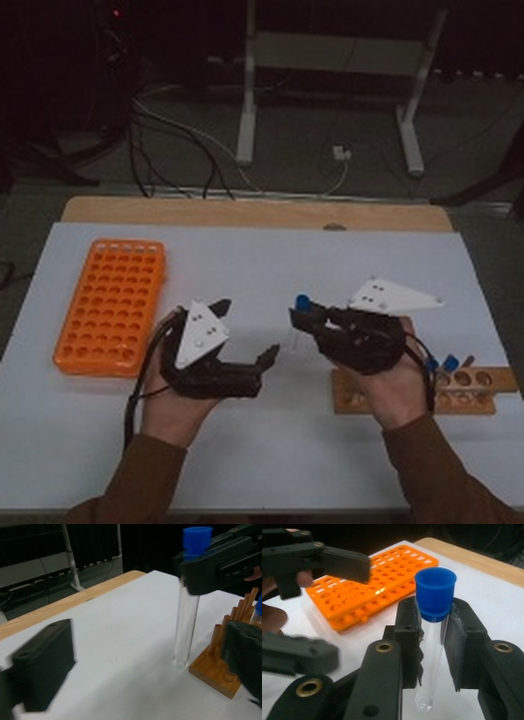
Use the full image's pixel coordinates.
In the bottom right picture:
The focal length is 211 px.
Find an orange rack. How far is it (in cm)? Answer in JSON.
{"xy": [375, 583], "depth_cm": 38.0}
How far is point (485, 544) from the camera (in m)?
1.54
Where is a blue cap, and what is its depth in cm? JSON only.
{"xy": [435, 598], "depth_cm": 7.4}
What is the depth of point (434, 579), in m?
0.08
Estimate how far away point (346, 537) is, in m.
1.03
